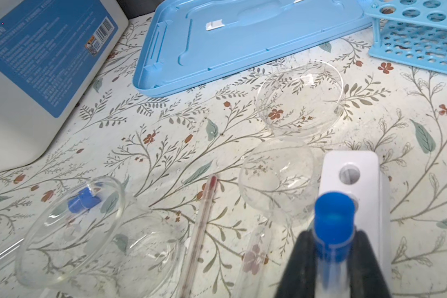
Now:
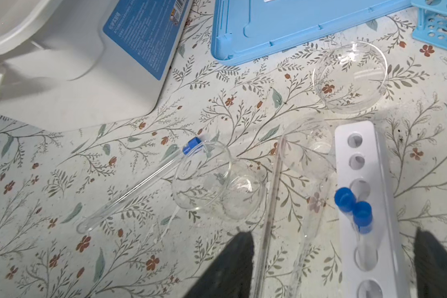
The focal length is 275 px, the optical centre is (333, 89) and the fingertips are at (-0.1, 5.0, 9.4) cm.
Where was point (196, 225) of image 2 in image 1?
out of view
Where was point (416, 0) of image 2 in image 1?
[371, 10]
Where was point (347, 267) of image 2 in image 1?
out of view
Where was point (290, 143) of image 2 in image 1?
[224, 183]
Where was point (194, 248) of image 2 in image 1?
out of view
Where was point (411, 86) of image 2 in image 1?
[372, 104]
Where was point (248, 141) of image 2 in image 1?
[168, 184]
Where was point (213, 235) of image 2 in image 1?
out of view
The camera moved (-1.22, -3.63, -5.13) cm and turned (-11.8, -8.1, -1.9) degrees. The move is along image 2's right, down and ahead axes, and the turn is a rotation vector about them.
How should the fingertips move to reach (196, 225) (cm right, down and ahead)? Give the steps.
In image 1: out of view, so can't triangulate
Depth by eye: about 29.2 cm
Right of the camera: about -14.6 cm
Down from the camera: about 13.6 cm
Offset = (right, down, depth) - fingertips = (-14.6, 13.6, 29.2) - (-0.1, 5.0, 9.4) = (-14.5, 8.6, 19.8) cm
Between the fingers? no
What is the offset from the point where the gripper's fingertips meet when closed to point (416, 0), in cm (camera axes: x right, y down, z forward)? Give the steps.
In image 1: (371, 10)
Lens distortion: small
Corrected for the turn = (371, 10) rotated by (11.8, 8.1, 1.9) degrees = (421, -58)
Disparity in y = -58 - 0 = -58 px
Pixels from centre = -58 - 89 = -147 px
Depth = (focal length * move down - pixels from centre * move ahead) / disparity = (275 * (-3.63) - (-147) * (-5.13)) / (-58) = (-998.25 - 754.11) / (-58) = -1752.36 / (-58) = 30.2 cm
Right of the camera: about 9.2 cm
Down from the camera: about -9.2 cm
Offset = (right, down, depth) - fingertips = (9.2, -9.2, 30.2) - (-0.1, 5.0, 9.4) = (9.3, -14.2, 20.8) cm
Between the fingers? no
